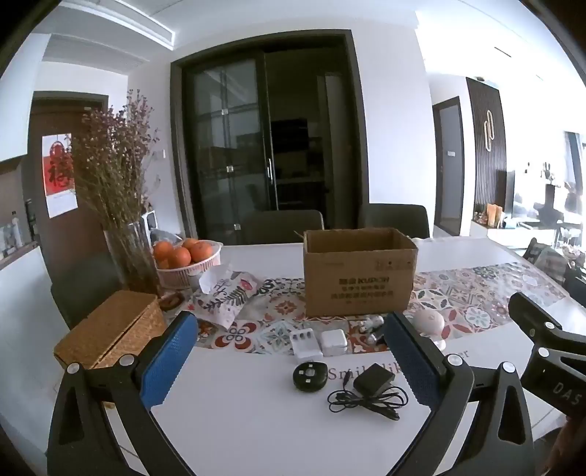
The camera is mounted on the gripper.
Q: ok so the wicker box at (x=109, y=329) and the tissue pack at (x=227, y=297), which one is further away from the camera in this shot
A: The tissue pack
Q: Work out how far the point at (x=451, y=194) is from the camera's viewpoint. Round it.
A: Approximately 2.88 metres
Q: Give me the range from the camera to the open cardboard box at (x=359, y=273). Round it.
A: Approximately 0.42 metres
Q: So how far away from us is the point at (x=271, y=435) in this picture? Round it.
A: Approximately 0.23 metres
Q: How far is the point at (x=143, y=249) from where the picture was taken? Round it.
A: Approximately 0.49 metres
